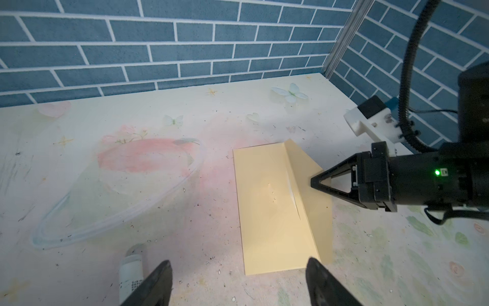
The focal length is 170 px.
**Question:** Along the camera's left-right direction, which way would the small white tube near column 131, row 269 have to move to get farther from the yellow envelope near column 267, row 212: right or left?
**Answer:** Left

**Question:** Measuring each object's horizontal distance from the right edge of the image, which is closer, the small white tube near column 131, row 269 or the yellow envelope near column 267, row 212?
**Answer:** The yellow envelope

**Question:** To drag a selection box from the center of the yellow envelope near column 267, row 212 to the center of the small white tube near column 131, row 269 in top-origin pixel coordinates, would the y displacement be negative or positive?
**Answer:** Positive

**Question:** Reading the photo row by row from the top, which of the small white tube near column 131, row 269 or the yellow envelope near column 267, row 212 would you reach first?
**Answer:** The yellow envelope

